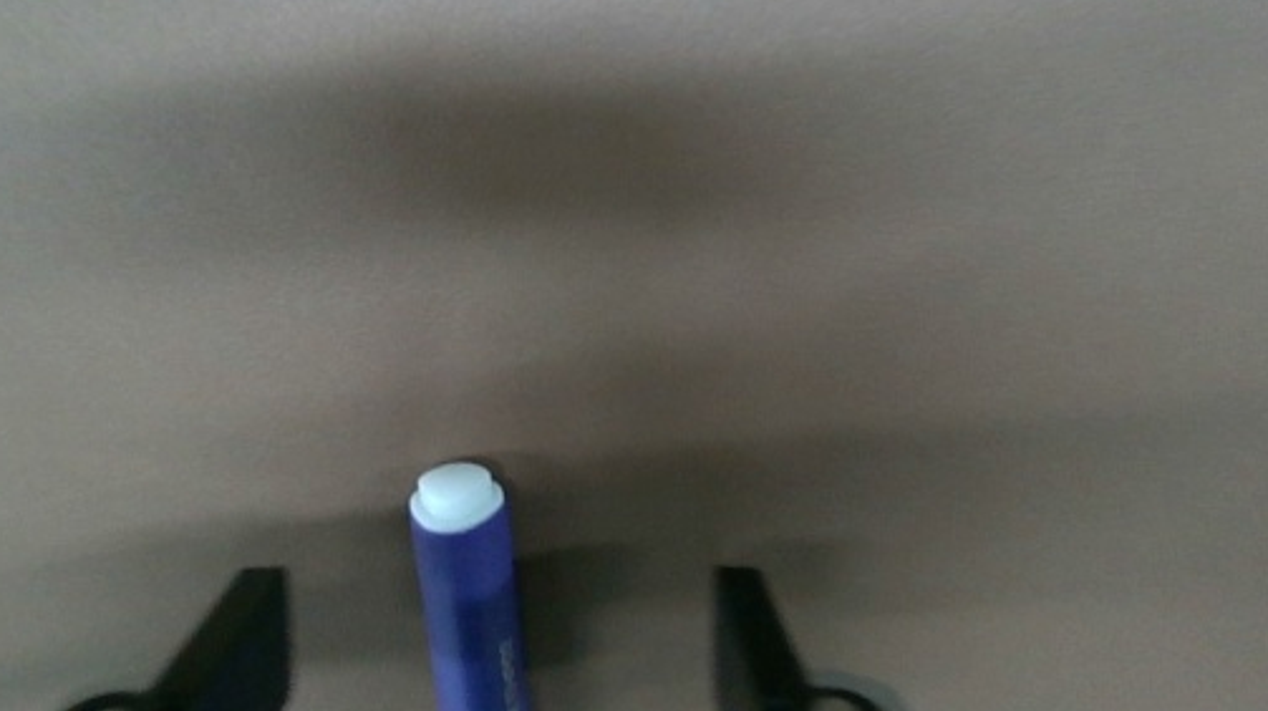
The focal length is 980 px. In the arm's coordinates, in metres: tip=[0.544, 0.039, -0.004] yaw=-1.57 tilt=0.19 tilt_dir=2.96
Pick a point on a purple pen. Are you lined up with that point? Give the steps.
Purple pen: at (460, 505)
Spot straight below the gripper: (498, 609)
Error right in the picture ≈ -0.004 m
Error up in the picture ≈ 0.024 m
Picture right, in the arm's axes = (cos(yaw), sin(yaw)) = (cos(-1.57), sin(-1.57)) = (0.001, -1.000)
Picture up, in the arm's axes = (-sin(yaw), cos(yaw)) = (1.000, 0.001)
Move = error right × picture right + error up × picture up = -0.004 × (0.001, -1.000) + 0.024 × (1.000, 0.001) = (0.024, 0.004) m
New position = tip + move = (0.544, 0.039) + (0.024, 0.004) = (0.568, 0.043) m
Length of the move = √(0.024² + 0.004²) = 0.024 m
Lined up (within 0.02 m)? 0.024 ≥ 0.02, so no
